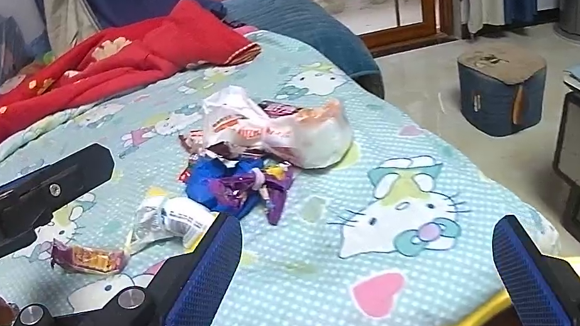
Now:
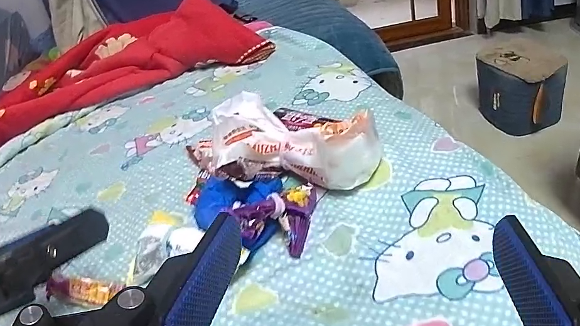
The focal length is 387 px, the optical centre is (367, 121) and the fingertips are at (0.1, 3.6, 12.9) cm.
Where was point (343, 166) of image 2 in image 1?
[316, 146]
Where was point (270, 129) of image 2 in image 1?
[254, 116]
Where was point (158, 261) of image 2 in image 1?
[154, 230]
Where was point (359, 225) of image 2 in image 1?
[329, 197]
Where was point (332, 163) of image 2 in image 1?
[306, 142]
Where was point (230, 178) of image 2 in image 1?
[217, 156]
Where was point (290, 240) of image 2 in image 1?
[268, 209]
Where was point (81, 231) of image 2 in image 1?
[86, 170]
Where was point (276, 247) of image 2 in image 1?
[257, 217]
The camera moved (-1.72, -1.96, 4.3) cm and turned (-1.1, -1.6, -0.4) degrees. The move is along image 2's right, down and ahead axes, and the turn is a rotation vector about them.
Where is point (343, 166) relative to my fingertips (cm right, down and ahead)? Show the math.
In image 1: (316, 146)
Lens distortion: small
Without the rotation = (316, 146) rotated by (1.1, 1.6, 0.4) degrees = (327, 138)
Disparity in y = 138 − 166 = -28 px
Pixels from centre = 138 − 121 = 17 px
Depth = (focal length × move down − pixels from centre × move ahead) / disparity = (387 × (-1.96) − 17 × 4.3) / (-28) = (-758.52 − 73.1) / (-28) = -831.62 / (-28) = 29.7 cm
Right of the camera = (x − centre x) × depth / focal length = (343 − 367) × 29.7 / 387 = -1.8 cm
Down from the camera = (y − centre y) × depth / focal length = (166 − 121) × 29.7 / 387 = 3.5 cm
Offset = (right, down, depth) − fingertips = (-1.8, 3.5, 29.7) − (0.1, 3.6, 12.9) = (-1.9, -0.1, 16.8) cm
Would closing now pinch that exact spot? no
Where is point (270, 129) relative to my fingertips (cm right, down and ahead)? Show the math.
In image 1: (254, 116)
Lens distortion: small
Without the rotation = (254, 116) rotated by (1.1, 1.6, 0.4) degrees = (266, 108)
Disparity in y = 108 − 129 = -21 px
Pixels from centre = 108 − 121 = -13 px
Depth = (focal length × move down − pixels from centre × move ahead) / disparity = (387 × (-1.96) − (-13) × 4.3) / (-21) = (-758.52 − (-55.9)) / (-21) = -702.62 / (-21) = 33.5 cm
Right of the camera = (x − centre x) × depth / focal length = (270 − 367) × 33.5 / 387 = -8.4 cm
Down from the camera = (y − centre y) × depth / focal length = (129 − 121) × 33.5 / 387 = 0.7 cm
Offset = (right, down, depth) − fingertips = (-8.4, 0.7, 33.5) − (0.1, 3.6, 12.9) = (-8.5, -2.9, 20.6) cm
Would closing now pinch that exact spot? no
